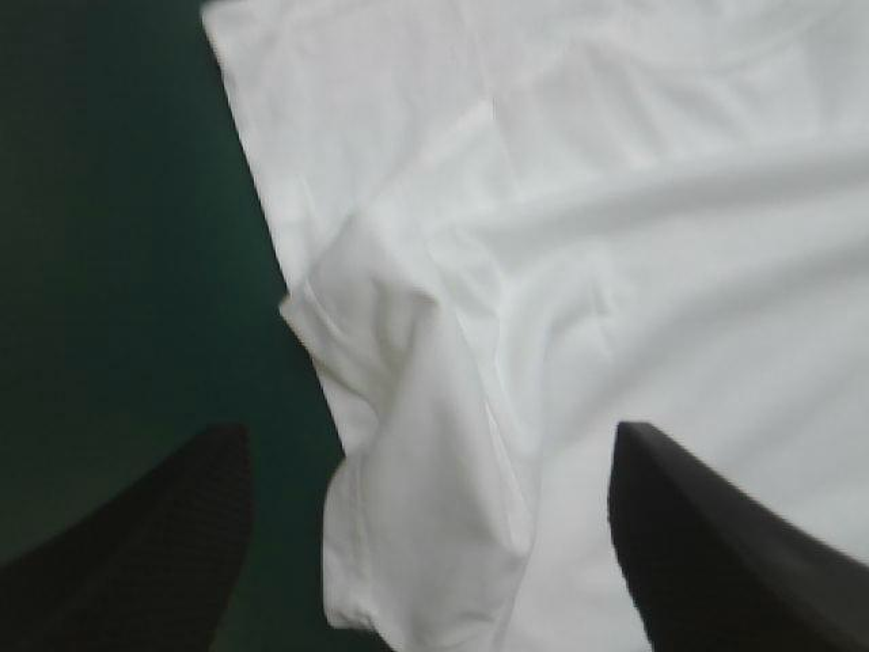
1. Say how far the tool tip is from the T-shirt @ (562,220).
224 mm.
